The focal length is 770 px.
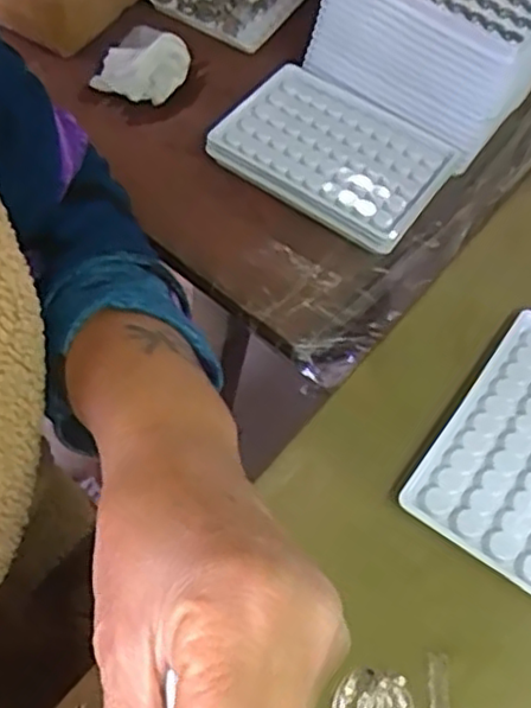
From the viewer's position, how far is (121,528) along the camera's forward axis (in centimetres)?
21.9

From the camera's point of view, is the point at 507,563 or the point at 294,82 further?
the point at 294,82

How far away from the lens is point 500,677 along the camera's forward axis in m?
0.307

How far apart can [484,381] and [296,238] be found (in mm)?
147

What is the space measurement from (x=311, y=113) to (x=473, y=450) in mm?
246

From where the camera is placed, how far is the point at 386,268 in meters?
0.450

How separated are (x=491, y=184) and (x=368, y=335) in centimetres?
13.6

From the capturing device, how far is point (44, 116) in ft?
1.142

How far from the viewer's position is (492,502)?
33.9cm

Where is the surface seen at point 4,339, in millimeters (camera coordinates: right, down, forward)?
(-92, -5, 266)

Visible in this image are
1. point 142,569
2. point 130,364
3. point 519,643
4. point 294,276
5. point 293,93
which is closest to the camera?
point 142,569

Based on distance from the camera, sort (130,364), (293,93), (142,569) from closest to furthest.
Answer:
1. (142,569)
2. (130,364)
3. (293,93)

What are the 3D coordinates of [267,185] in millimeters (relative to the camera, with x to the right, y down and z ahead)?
(1, -100, 464)

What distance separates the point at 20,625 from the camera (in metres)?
0.395

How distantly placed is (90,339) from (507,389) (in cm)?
19.6

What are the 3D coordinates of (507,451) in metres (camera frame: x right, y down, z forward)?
(0.109, 0.044, 0.352)

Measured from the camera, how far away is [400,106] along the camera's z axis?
48.9 centimetres

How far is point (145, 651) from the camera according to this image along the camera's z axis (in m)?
0.203

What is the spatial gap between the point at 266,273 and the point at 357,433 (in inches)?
5.11

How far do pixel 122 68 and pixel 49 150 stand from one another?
160 millimetres

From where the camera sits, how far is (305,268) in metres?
0.447

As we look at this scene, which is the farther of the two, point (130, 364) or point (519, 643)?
point (519, 643)
